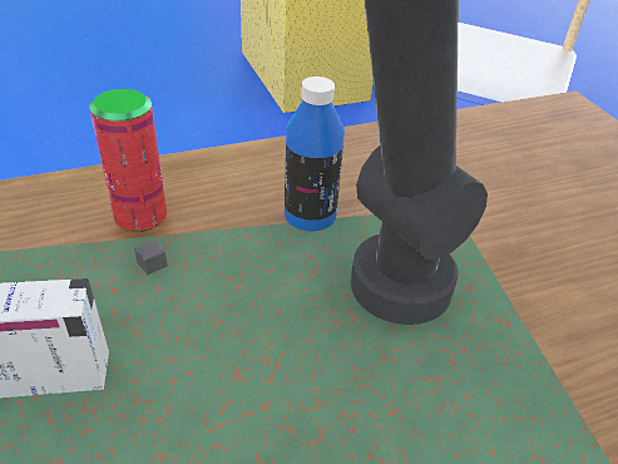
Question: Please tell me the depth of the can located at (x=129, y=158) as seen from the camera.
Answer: Approx. 56.1 centimetres

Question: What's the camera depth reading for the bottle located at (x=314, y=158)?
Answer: Approx. 57.5 centimetres

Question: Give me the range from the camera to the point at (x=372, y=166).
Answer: Approx. 49.5 centimetres

